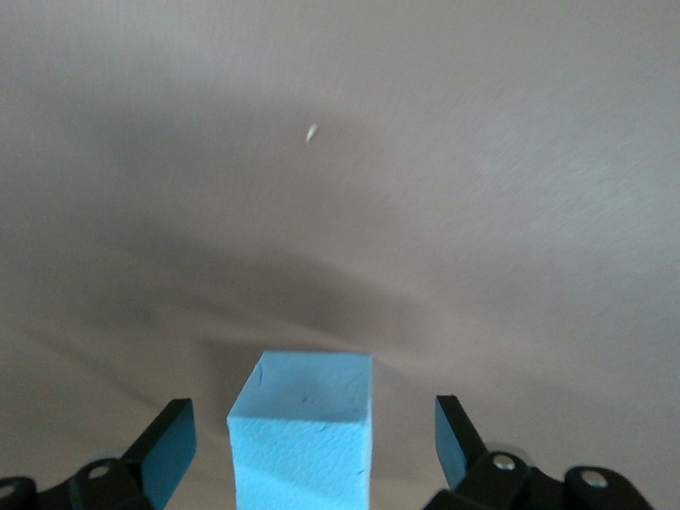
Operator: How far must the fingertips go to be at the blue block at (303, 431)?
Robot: The fingertips are 12 millimeters from the blue block at (303, 431).
